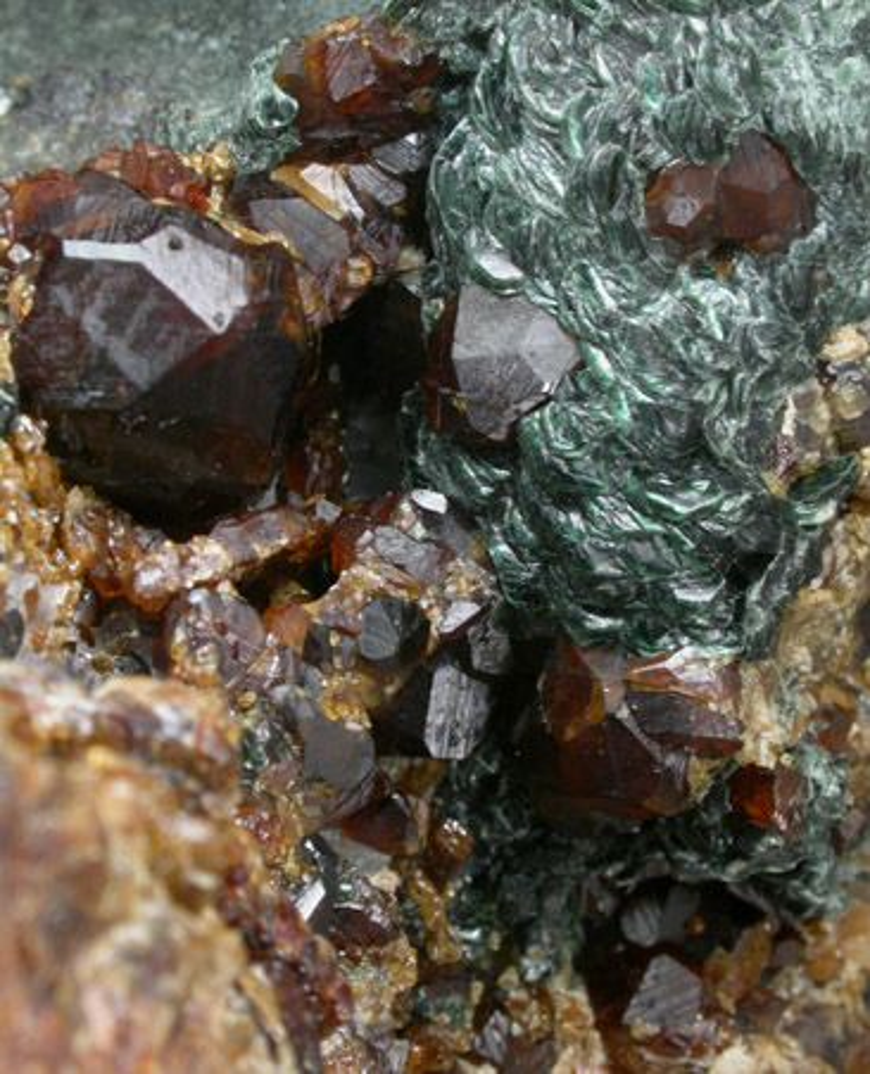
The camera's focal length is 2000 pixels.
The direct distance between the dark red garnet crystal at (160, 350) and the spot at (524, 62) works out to 1.3 centimeters.
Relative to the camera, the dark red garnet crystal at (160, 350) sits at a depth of 5.4 centimeters.
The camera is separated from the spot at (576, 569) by 5.8 centimeters.
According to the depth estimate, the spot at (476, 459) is 5.9 centimeters from the camera.
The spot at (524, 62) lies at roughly 5.7 centimeters from the camera.
